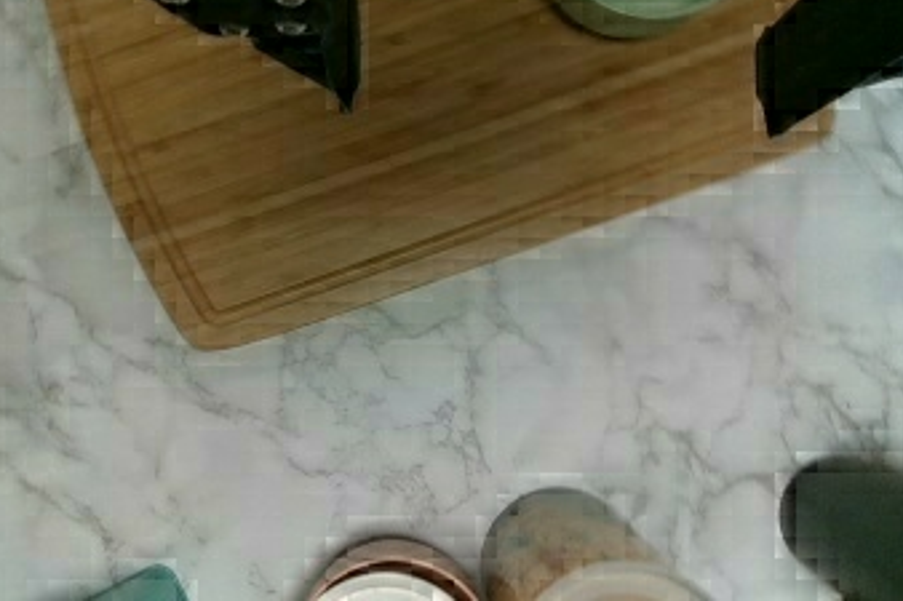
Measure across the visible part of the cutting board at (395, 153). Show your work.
True span ~ 40.8 cm
Endpoints: (92, 153), (786, 153)
Span in pixels = 786 - 92 = 694 px
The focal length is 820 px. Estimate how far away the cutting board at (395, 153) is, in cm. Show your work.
Distance from the camera = focal length * true span / span in pixels = 820 * 40.8 / 694 = 48.2 cm
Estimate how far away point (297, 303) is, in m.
0.48
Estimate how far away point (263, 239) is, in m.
0.48
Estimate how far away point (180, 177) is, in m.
0.48
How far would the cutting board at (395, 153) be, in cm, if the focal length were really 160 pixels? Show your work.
Distance from the camera = focal length * true span / span in pixels = 160 * 40.8 / 694 = 9.4 cm
